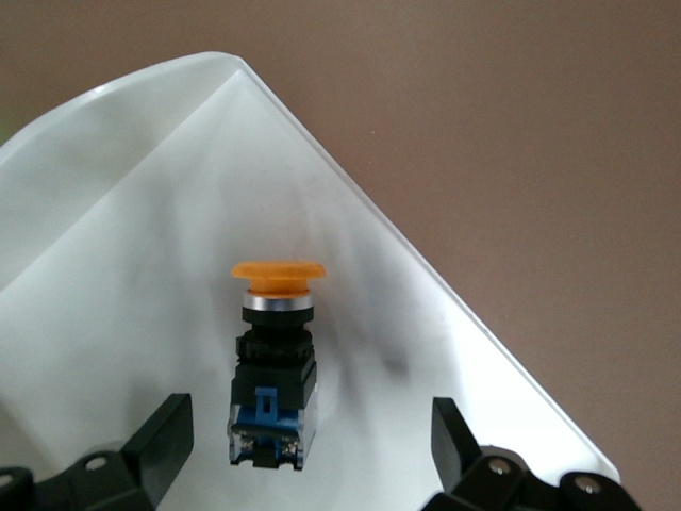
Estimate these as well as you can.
### Estimate depth: the push-button at [273, 362]. No need to be exact.
~16 cm

### Estimate depth: the point at [399, 192]. No need to be exact.
~40 cm

### Estimate depth: the point at [231, 215]. No need to be exact.
~20 cm

### Estimate depth: the point at [645, 283]. No need to be exact.
~37 cm

